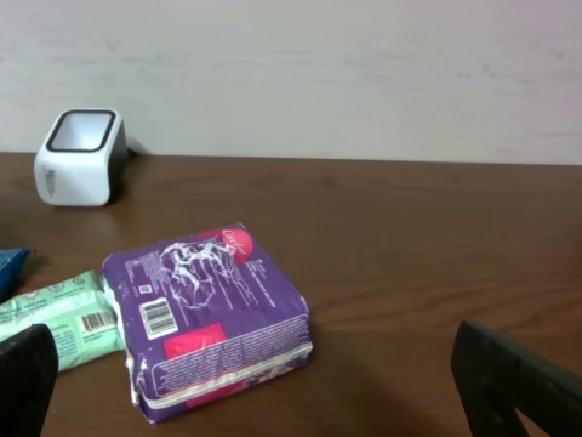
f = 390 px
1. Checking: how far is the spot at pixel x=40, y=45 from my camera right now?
19.8 inches
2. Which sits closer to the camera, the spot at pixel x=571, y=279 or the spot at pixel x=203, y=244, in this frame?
the spot at pixel x=203, y=244
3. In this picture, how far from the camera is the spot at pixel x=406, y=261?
16.2 inches
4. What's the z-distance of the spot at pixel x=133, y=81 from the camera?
21.3 inches
